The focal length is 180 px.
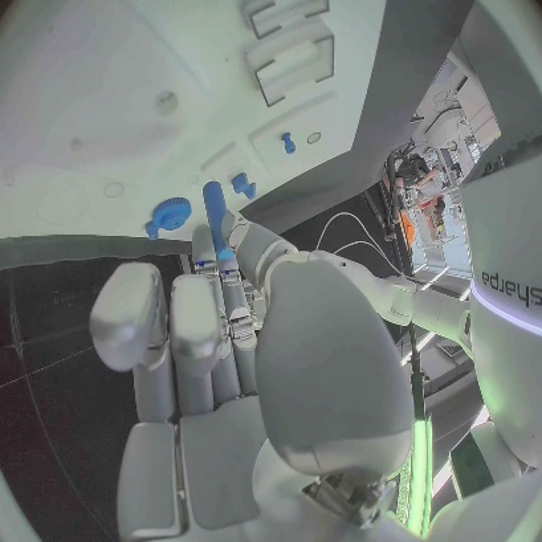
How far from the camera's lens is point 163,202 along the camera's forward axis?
0.221 meters

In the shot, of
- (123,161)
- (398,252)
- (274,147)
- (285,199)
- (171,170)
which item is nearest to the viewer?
(123,161)

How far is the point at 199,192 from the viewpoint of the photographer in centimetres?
24.6

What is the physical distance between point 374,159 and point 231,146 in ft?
1.273

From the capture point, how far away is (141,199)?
18.9 cm

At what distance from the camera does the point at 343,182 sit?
1.561 feet

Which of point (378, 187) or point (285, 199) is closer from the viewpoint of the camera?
point (285, 199)

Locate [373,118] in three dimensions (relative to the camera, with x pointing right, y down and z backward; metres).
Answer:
(0.166, -0.204, -0.228)

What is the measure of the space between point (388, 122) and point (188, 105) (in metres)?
0.329

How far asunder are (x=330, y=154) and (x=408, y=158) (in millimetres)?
2819

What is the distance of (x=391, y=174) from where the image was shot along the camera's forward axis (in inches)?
22.86

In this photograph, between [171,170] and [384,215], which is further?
[384,215]

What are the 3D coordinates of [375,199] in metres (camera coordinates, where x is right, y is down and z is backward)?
(0.476, -0.269, -0.715)

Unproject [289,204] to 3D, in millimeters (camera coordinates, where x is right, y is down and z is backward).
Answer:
(52, -150, -490)

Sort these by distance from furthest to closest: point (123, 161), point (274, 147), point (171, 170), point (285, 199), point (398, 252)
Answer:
1. point (398, 252)
2. point (285, 199)
3. point (274, 147)
4. point (171, 170)
5. point (123, 161)

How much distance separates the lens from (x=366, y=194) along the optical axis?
27.01 inches

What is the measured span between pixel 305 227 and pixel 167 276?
694mm

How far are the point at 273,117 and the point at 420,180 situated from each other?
294.3 cm

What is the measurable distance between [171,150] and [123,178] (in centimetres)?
5.8

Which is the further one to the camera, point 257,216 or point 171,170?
point 257,216

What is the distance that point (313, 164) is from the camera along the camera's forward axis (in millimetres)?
317

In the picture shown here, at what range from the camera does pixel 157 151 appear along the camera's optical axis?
0.146 metres

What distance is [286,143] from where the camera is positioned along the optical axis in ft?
0.669
